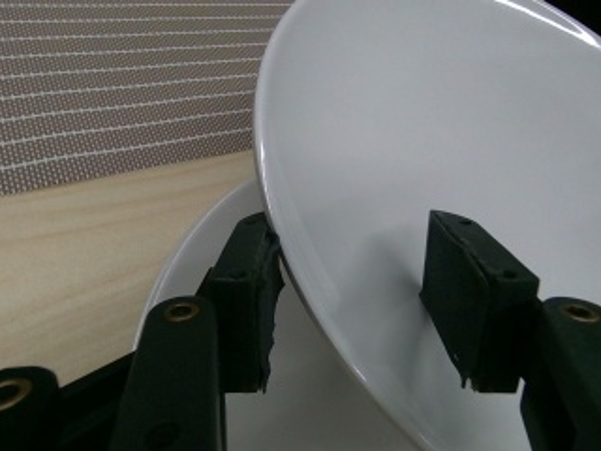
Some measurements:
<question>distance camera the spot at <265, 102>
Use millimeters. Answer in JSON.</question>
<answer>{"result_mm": 109}</answer>
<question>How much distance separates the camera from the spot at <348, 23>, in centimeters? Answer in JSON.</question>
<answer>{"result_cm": 15.1}</answer>
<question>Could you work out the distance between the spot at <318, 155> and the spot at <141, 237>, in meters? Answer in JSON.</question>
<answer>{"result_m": 0.092}</answer>
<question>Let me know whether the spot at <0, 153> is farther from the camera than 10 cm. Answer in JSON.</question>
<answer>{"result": true}</answer>
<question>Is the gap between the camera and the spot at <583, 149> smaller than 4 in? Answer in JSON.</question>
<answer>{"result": false}</answer>
